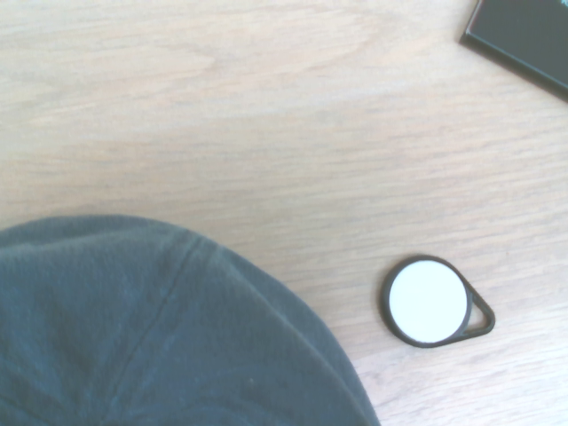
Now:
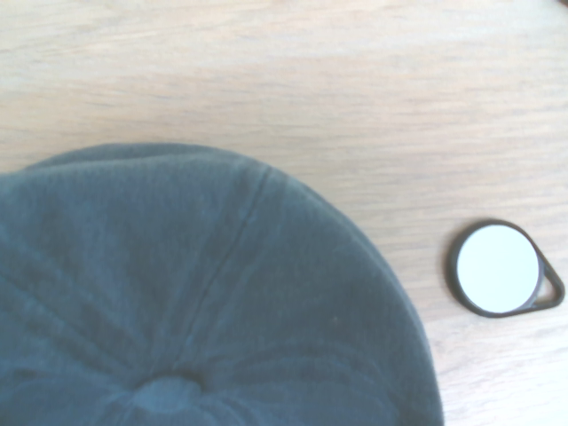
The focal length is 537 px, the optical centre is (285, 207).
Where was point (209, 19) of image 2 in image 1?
[145, 88]
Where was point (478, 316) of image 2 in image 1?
[413, 347]
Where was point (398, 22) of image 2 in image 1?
[321, 79]
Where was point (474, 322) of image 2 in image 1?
[410, 353]
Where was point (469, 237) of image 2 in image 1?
[399, 273]
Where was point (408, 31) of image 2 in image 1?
[331, 87]
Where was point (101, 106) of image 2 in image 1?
[46, 174]
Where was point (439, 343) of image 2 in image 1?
[378, 375]
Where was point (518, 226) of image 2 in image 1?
[445, 260]
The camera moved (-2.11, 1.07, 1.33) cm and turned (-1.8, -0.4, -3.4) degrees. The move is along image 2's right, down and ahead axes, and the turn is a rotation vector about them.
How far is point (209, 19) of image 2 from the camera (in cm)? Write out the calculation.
In image 1: (145, 88)
Lens distortion: small
Corrected for the turn = (145, 88) rotated by (1.8, 0.4, 3.4) degrees = (156, 62)
Disparity in x = 156 - 209 = -53 px
Pixels from centre = 156 - 285 = -129 px
Depth = (focal length × move right - pixels from centre × move ahead) / disparity = (537 × (-2.11) - (-129) × 1.33) / (-53) = (-1133.07 - (-171.57)) / (-53) = -961.5 / (-53) = 18.1 cm
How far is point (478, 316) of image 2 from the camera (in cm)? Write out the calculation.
In image 1: (413, 347)
Lens distortion: small
Corrected for the turn = (413, 347) rotated by (1.8, 0.4, 3.4) degrees = (408, 337)
Disparity in x = 408 - 478 = -70 px
Pixels from centre = 408 - 285 = 123 px
Depth = (focal length × move right - pixels from centre × move ahead) / disparity = (537 × (-2.11) - 123 × 1.33) / (-70) = (-1133.07 - 163.59) / (-70) = -1296.66 / (-70) = 18.5 cm
